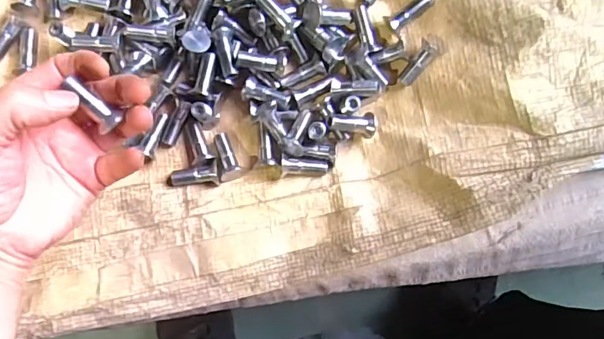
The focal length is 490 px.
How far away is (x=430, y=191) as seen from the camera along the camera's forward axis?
1.113ft

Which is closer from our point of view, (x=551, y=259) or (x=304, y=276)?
(x=304, y=276)

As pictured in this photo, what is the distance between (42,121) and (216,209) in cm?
14.7

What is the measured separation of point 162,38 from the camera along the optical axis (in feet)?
1.212

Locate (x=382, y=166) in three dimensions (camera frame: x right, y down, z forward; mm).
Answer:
(60, -3, 364)

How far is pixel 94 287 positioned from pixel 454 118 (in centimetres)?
28.2

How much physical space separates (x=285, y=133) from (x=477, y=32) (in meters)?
0.156

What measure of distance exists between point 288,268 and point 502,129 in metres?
0.178

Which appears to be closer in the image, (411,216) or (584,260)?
(411,216)

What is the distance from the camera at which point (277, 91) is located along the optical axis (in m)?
0.363

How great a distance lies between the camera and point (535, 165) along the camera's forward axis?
323 millimetres

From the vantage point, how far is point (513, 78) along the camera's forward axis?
0.334 m

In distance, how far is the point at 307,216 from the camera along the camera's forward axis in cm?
36.0

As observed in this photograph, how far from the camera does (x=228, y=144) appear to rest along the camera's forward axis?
0.375 metres

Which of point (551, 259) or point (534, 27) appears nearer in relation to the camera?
point (534, 27)

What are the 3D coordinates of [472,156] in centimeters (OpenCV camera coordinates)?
(11.5, -0.9, 33.1)

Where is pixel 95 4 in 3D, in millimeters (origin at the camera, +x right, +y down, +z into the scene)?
(-156, -124, 371)

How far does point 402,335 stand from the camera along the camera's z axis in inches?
25.37

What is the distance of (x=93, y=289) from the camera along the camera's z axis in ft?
1.137

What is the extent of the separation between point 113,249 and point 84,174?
88mm

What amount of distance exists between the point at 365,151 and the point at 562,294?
0.484 metres
